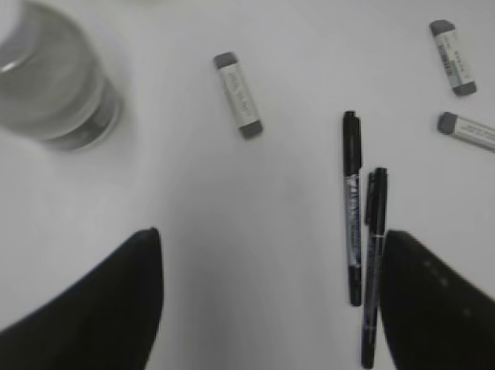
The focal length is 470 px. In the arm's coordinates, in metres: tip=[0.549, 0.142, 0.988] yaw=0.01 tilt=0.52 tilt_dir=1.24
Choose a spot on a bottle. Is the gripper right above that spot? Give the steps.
Bottle: pixel (29, 69)
Going straight down, the gripper lands at: (206, 224)
Gap right in the picture ≈ -0.085 m
Gap up in the picture ≈ 0.072 m
Picture right, in the arm's axes = (cos(yaw), sin(yaw)) = (cos(0.01), sin(0.01)) = (1.000, 0.010)
Picture up, in the arm's axes = (-sin(yaw), cos(yaw)) = (-0.010, 1.000)
Move = gap right · picture right + gap up · picture up = -0.085 · (1.000, 0.010) + 0.072 · (-0.010, 1.000) = (-0.086, 0.071) m
Goal = tip + move = (0.549, 0.142) + (-0.086, 0.071) = (0.463, 0.213) m
Distance to move = √((-0.086)² + 0.071²) = 0.112 m
Lined up (within 0.02 m)? 0.112 ≥ 0.02, so no
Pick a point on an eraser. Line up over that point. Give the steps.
Eraser: pixel (244, 109)
Going straight down, the gripper lands at: (206, 224)
Gap right in the picture ≈ 0.024 m
Gap up in the picture ≈ 0.082 m
Picture right, in the arm's axes = (cos(yaw), sin(yaw)) = (cos(0.01), sin(0.01)) = (1.000, 0.010)
Picture up, in the arm's axes = (-sin(yaw), cos(yaw)) = (-0.010, 1.000)
Move = gap right · picture right + gap up · picture up = 0.024 · (1.000, 0.010) + 0.082 · (-0.010, 1.000) = (0.023, 0.082) m
Goal = tip + move = (0.549, 0.142) + (0.023, 0.082) = (0.572, 0.224) m
Distance to move = √(0.023² + 0.082²) = 0.085 m
Lined up to begin with (within 0.02 m)? 0.085 ≥ 0.02, so no
